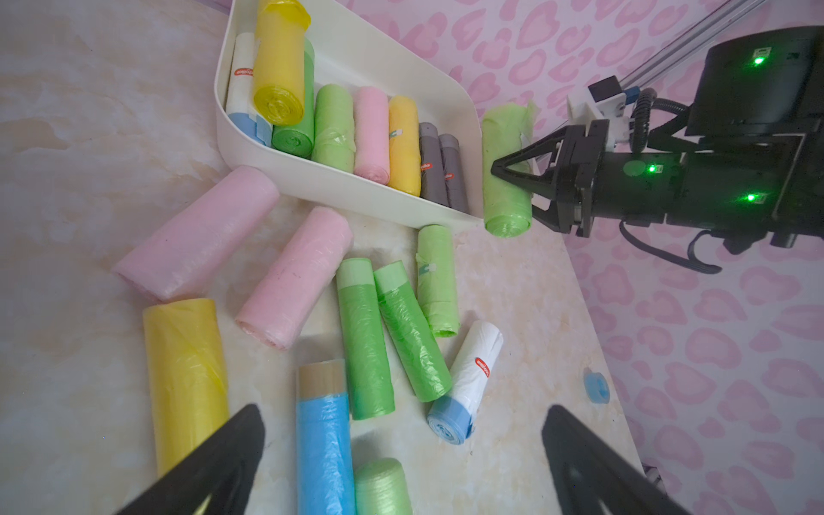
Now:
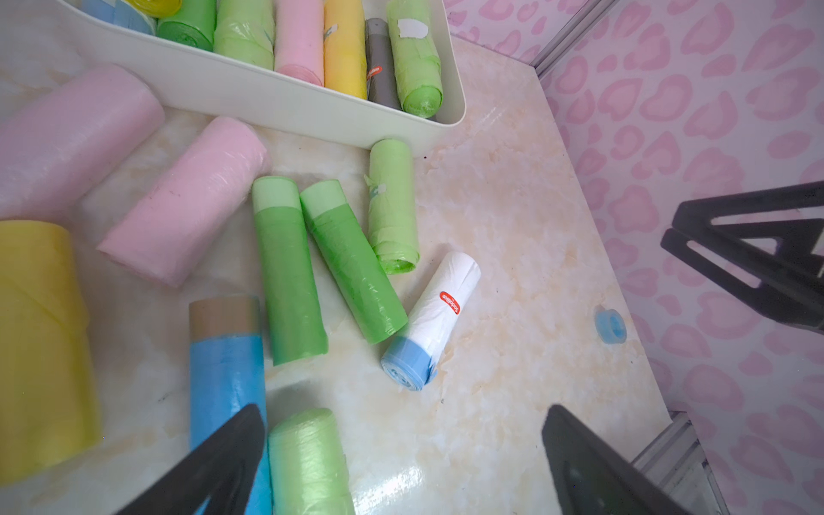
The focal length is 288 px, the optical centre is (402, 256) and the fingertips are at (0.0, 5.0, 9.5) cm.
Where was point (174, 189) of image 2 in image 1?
[296, 271]
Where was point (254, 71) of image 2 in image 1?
[352, 178]
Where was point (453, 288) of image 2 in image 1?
[485, 354]
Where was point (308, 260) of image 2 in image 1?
[381, 330]
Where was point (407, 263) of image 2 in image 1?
[450, 332]
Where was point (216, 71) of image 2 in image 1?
[325, 177]
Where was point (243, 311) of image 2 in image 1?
[339, 376]
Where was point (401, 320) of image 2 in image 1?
[449, 383]
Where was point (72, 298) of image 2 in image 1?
[222, 360]
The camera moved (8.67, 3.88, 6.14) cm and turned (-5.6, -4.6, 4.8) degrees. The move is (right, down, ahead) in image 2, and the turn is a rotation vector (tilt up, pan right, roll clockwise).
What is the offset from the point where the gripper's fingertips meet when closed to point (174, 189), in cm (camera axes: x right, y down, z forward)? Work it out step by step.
Match in image 1: (296, 271)
Lens distortion: small
With the camera's turn undone = (296, 271) rotated by (5.6, 4.6, -4.8) degrees = (322, 250)
Disparity in x = 322 - 174 = 148 px
Pixels from centre = 322 - 402 = -80 px
Depth = (focal length × move right - pixels from centre × move ahead) / disparity = (288 × 8.67 - (-80) × 6.14) / 148 = (2496.96 - (-491.2)) / 148 = 2988.16 / 148 = 20.2 cm
Right of the camera ≈ -16.0 cm
Down from the camera ≈ -4.5 cm
From the fingertips = (right, down, depth) - fingertips = (-16.0, -4.5, 20.2) - (0.0, 5.0, 9.5) = (-16.0, -9.5, 10.7) cm
Between the fingers? no
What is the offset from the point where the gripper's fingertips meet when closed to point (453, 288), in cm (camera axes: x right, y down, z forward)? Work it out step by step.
Match in image 1: (485, 354)
Lens distortion: small
With the camera's turn undone = (485, 354) rotated by (5.6, 4.6, -4.8) degrees = (515, 318)
Disparity in x = 515 - 453 = 62 px
Pixels from centre = 515 - 402 = 113 px
Depth = (focal length × move right - pixels from centre × move ahead) / disparity = (288 × 8.67 - 113 × 6.14) / 62 = (2496.96 - 693.82) / 62 = 1803.14 / 62 = 29.1 cm
Right of the camera ≈ 5.2 cm
Down from the camera ≈ 3.0 cm
From the fingertips = (right, down, depth) - fingertips = (5.2, 3.0, 29.1) - (0.0, 5.0, 9.5) = (5.2, -2.0, 19.6) cm
Between the fingers? no
